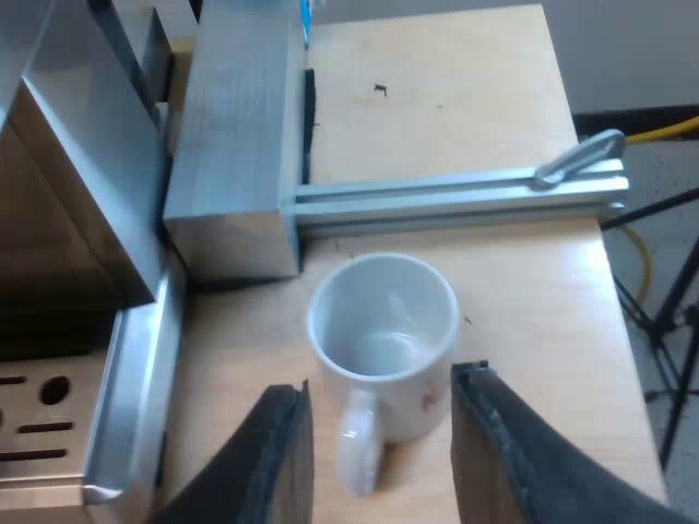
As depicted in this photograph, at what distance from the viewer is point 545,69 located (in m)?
0.60

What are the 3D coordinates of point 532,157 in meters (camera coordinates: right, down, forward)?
(0.140, -0.094, 0.540)

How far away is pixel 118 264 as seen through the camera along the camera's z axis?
40.0cm

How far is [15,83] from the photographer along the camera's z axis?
28.9 cm

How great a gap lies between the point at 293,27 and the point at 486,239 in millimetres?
237

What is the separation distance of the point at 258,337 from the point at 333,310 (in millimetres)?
100

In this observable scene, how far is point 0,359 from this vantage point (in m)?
0.41

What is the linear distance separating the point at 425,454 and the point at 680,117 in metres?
1.39

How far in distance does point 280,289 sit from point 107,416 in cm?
15.2

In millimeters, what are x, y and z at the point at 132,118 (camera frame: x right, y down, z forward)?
(-139, -96, 413)

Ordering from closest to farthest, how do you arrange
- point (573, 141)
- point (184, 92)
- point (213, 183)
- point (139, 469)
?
point (139, 469), point (213, 183), point (573, 141), point (184, 92)

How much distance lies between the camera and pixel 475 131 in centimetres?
56.2

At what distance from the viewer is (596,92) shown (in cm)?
145.8

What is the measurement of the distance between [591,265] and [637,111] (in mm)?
1181

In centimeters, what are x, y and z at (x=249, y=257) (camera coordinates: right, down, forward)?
(-7.7, -1.2, 46.9)

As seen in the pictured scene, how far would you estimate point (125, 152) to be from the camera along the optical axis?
1.308ft

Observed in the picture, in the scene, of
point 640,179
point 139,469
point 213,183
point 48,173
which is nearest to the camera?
point 48,173

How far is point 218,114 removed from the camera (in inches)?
19.02

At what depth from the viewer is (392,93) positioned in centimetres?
59.9

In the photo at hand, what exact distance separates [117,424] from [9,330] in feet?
0.34

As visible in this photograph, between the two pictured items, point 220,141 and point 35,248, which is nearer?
point 35,248

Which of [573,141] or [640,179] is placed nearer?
[573,141]

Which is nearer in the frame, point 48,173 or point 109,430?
point 48,173
